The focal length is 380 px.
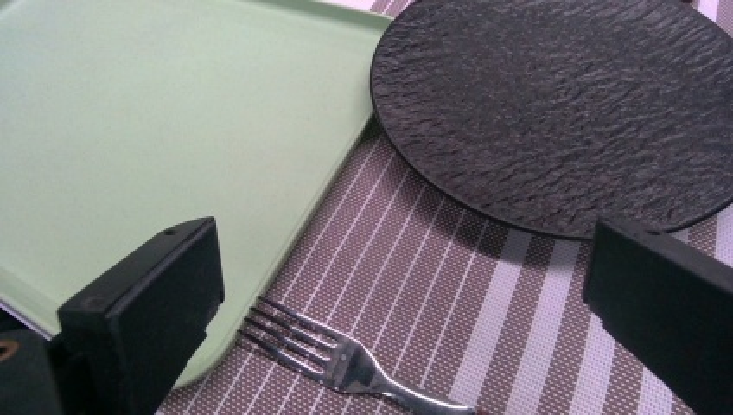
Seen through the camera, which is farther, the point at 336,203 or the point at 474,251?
the point at 336,203

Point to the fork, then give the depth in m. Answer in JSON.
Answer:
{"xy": [346, 363], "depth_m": 0.168}

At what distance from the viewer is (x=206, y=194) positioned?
222 millimetres

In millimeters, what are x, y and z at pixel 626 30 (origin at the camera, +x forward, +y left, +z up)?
(235, -164, 111)

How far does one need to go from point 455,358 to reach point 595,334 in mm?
64

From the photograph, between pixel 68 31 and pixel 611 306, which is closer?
pixel 611 306

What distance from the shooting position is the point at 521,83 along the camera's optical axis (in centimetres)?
22.6

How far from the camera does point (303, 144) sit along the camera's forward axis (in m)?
0.234

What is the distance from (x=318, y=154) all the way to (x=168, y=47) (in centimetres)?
16.9

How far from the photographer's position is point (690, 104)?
8.01 inches

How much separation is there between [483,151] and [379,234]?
0.071 meters

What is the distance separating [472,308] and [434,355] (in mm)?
28

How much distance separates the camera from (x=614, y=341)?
164mm

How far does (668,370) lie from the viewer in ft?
0.238

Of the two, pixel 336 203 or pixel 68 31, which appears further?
pixel 68 31

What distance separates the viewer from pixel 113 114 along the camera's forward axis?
26.2 cm

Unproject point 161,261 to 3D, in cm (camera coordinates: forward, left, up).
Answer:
(6.8, 3.7, -1.0)

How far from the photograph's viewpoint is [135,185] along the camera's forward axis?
230 millimetres
